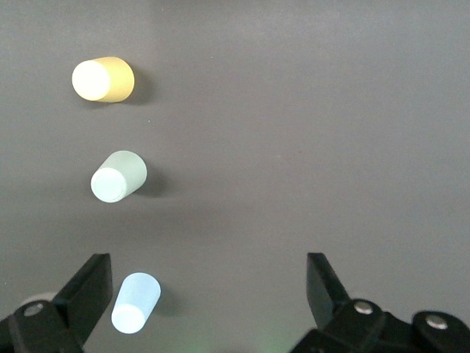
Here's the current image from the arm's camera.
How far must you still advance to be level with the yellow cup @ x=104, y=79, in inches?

13.0 in from the fingertips.

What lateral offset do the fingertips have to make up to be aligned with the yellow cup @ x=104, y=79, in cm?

Roughly 15.8 cm left.

